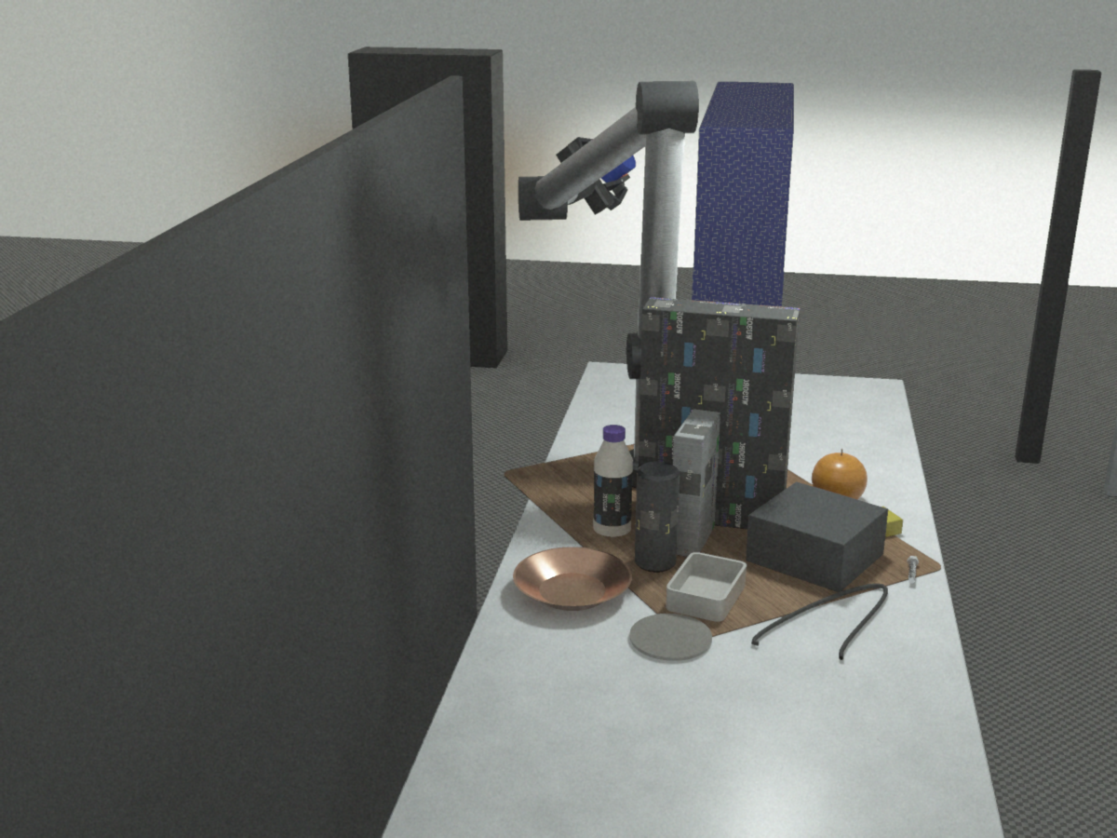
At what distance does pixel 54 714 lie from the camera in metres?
1.026

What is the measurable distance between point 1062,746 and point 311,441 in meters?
1.911

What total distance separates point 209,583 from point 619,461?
579 millimetres

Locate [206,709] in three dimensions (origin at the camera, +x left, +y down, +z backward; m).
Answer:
(0.362, 0.298, -1.316)

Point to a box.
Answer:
(696,479)

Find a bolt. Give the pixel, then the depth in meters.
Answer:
(912, 568), 1.608 meters

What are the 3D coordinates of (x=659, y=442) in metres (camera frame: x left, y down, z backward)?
(-0.135, 0.032, -1.712)

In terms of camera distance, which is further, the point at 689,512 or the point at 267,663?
the point at 689,512

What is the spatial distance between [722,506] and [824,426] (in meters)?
0.411

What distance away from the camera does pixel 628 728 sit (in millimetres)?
1321

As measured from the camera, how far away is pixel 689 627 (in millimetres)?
1492

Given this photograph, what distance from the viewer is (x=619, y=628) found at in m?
1.499

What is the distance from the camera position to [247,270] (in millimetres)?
1348

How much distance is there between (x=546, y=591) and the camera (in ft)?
5.154

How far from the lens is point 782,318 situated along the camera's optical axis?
5.276 feet

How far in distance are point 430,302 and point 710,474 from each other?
644 mm

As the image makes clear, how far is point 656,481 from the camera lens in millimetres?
1566

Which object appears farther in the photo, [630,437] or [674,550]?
[630,437]

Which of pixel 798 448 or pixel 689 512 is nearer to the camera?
pixel 689 512
